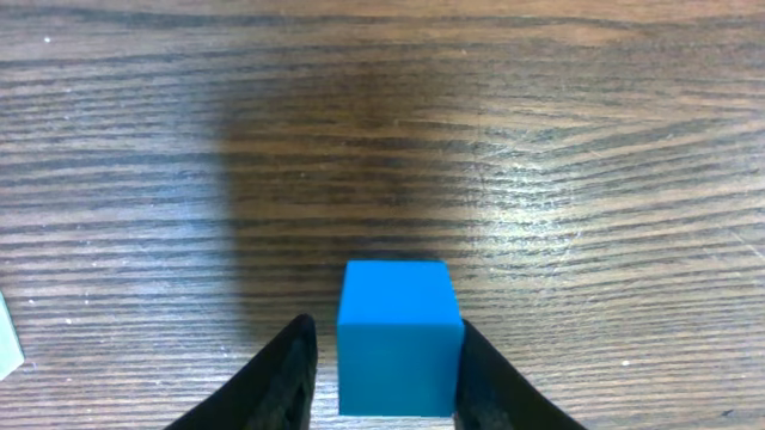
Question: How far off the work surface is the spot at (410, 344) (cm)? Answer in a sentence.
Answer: Its height is 3 cm.

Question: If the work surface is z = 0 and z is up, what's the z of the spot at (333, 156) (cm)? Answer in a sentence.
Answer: It's 0 cm up.

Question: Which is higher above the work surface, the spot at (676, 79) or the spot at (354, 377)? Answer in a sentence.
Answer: It's the spot at (354, 377).

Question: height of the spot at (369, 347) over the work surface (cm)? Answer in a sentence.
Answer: Its height is 3 cm.

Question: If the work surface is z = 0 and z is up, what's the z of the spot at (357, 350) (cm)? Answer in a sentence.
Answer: Its height is 3 cm.

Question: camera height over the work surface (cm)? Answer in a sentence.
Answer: The camera is at 9 cm.

